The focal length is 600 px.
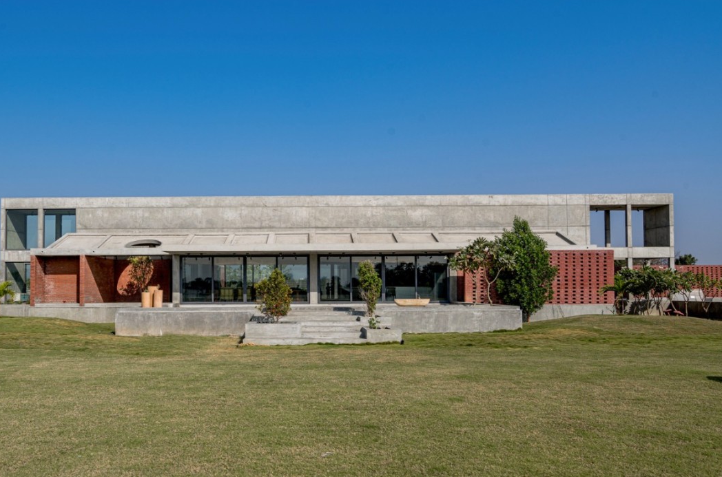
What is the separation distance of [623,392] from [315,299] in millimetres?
18787

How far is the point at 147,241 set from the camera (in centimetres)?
2977

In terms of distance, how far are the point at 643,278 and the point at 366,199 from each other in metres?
14.2

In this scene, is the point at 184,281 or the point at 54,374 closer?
the point at 54,374

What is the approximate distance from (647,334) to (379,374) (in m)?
13.1

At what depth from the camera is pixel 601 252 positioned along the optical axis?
2797 centimetres

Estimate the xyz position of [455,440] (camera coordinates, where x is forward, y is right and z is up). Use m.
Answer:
(6.81, 1.07, -2.32)

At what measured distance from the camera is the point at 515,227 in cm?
2649

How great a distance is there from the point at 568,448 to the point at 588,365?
6.88 meters

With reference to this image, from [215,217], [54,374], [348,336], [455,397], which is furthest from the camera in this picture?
[215,217]

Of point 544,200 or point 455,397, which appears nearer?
point 455,397

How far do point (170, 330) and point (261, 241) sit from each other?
9.01 metres

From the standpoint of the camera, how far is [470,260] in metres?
25.3

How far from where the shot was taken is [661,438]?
6.92 meters

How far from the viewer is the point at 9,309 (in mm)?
26938

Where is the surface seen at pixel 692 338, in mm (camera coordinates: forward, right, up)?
(19975, 10966, -3310)

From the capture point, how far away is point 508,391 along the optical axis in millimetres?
9679

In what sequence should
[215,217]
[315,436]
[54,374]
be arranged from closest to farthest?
[315,436] → [54,374] → [215,217]

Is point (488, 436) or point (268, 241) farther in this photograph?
point (268, 241)

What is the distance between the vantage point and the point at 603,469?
5827mm

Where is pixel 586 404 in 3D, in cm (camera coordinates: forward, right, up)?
(867, 326, -240)

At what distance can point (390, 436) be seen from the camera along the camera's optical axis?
6993 millimetres

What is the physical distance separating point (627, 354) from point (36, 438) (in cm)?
1359
